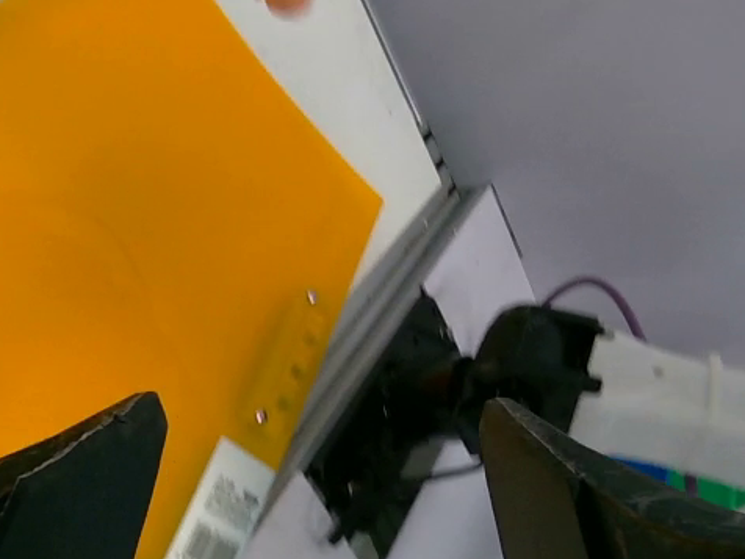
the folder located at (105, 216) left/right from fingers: left 0.110 m
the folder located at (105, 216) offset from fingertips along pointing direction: 0.152 m
